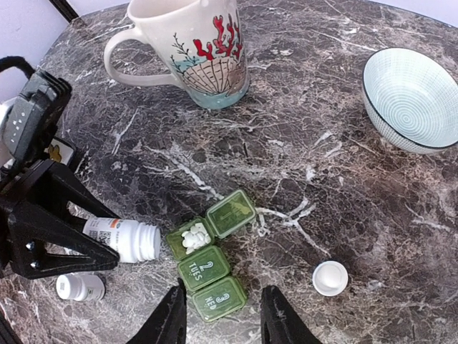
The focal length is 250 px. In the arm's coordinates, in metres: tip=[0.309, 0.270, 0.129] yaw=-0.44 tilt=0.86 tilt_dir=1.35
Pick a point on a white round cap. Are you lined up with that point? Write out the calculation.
White round cap: at (330, 277)
Where the gripper would land, going straight down: (256, 281)
Gap right in the image ≈ 0.063 m
Gap up in the image ≈ -0.001 m
Image right, in the arm's axes = (cos(yaw), sin(yaw)) = (cos(-0.44), sin(-0.44)) = (0.905, -0.426)
Image up, in the arm's axes = (-sin(yaw), cos(yaw)) = (0.426, 0.905)
Move = gap right × image right + gap up × image up = 0.063 × (0.905, -0.426) + (-0.001) × (0.426, 0.905) = (0.057, -0.028) m
Goal = tip + move = (0.309, 0.270) + (0.057, -0.028) = (0.366, 0.242) m
Length of the move = √(0.057² + (-0.028)²) = 0.064 m
Lined up (within 0.02 m)? 0.064 ≥ 0.02, so no
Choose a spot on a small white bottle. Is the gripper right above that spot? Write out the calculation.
Small white bottle: at (136, 240)
Where the gripper would land, going straight down: (256, 281)
Gap right in the image ≈ -0.072 m
Gap up in the image ≈ 0.029 m
Image right, in the arm's axes = (cos(yaw), sin(yaw)) = (cos(-0.44), sin(-0.44)) = (0.905, -0.426)
Image up, in the arm's axes = (-sin(yaw), cos(yaw)) = (0.426, 0.905)
Move = gap right × image right + gap up × image up = -0.072 × (0.905, -0.426) + 0.029 × (0.426, 0.905) = (-0.053, 0.057) m
Goal = tip + move = (0.309, 0.270) + (-0.053, 0.057) = (0.256, 0.327) m
Length of the move = √((-0.053)² + 0.057²) = 0.078 m
Lined up (within 0.02 m)? 0.078 ≥ 0.02, so no
